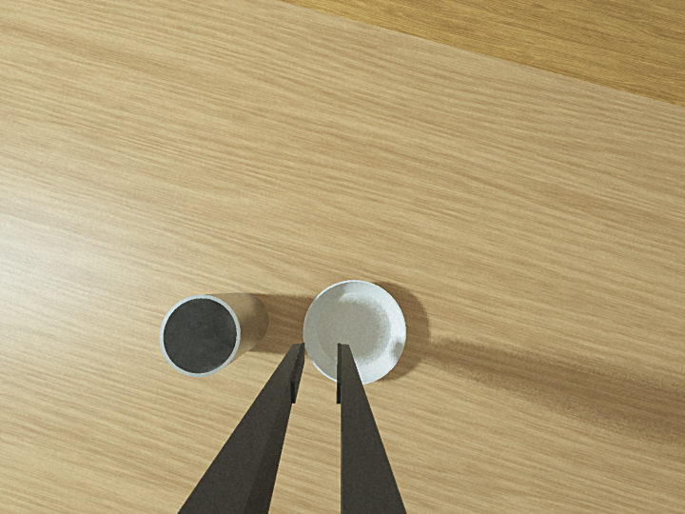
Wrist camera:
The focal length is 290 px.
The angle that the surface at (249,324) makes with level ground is 90°.
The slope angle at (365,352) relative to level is 0°.
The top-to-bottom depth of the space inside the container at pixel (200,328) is 0.060 m.
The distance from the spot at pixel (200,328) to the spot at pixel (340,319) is 0.098 m.
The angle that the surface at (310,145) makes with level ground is 0°.
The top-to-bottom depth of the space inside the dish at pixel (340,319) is 0.010 m.
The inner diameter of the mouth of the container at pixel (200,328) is 0.041 m.
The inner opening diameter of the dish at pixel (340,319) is 0.071 m.
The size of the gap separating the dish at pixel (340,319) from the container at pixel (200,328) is 0.028 m.
